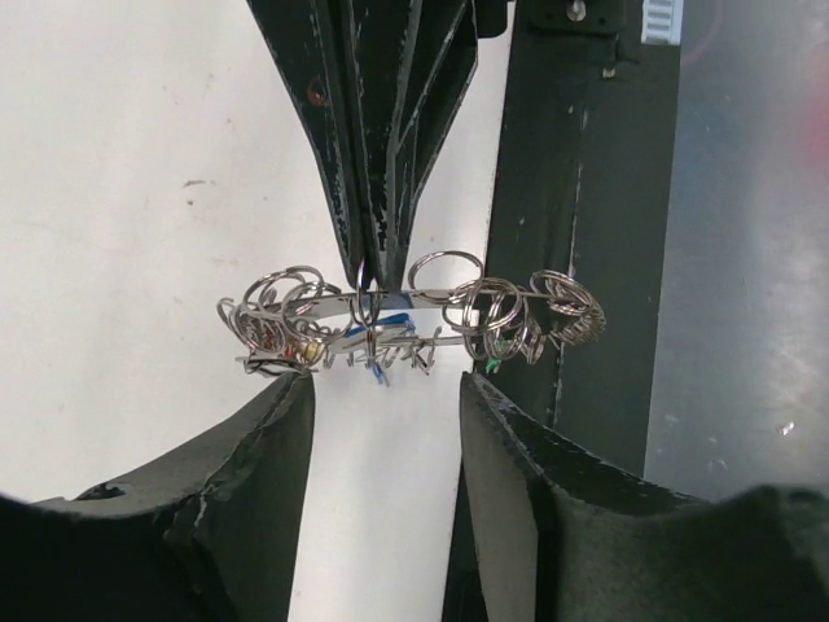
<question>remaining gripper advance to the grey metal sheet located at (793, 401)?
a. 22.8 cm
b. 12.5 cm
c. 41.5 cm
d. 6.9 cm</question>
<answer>b</answer>
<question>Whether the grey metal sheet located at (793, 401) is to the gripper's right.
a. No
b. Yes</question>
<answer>b</answer>
